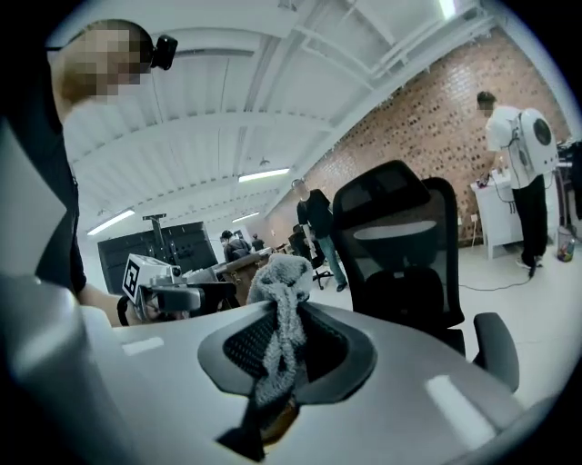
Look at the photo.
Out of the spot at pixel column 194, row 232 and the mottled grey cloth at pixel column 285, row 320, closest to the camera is the mottled grey cloth at pixel column 285, row 320.
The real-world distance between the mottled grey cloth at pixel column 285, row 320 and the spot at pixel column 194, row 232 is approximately 1.7 m.
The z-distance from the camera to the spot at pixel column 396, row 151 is 1.6 m.
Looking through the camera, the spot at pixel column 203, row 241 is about 1.4 m away.
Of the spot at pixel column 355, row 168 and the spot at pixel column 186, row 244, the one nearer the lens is the spot at pixel column 186, row 244.
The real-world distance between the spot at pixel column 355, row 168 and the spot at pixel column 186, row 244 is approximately 2.8 m.
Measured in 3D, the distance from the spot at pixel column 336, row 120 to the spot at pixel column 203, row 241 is 3.0 m.
